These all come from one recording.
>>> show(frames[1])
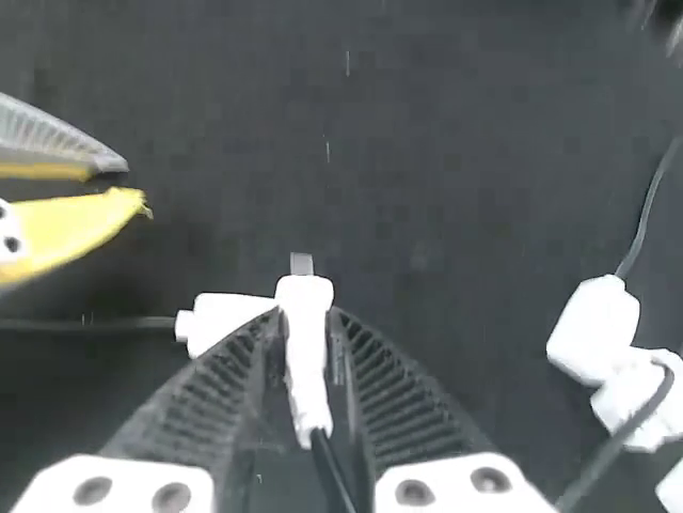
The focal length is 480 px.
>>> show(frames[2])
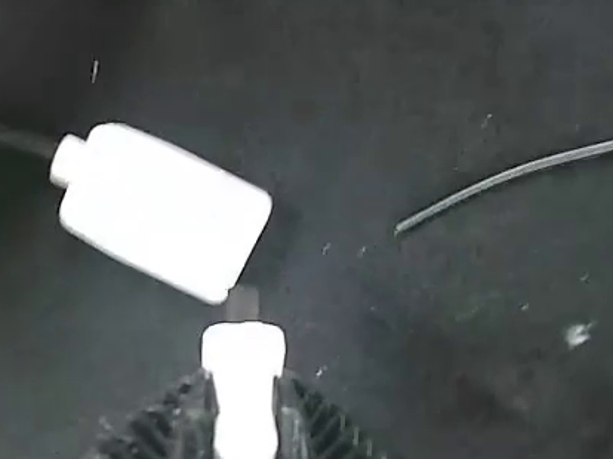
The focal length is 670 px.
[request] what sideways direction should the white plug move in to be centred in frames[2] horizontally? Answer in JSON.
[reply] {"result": "right"}
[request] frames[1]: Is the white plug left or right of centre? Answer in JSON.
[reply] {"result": "right"}
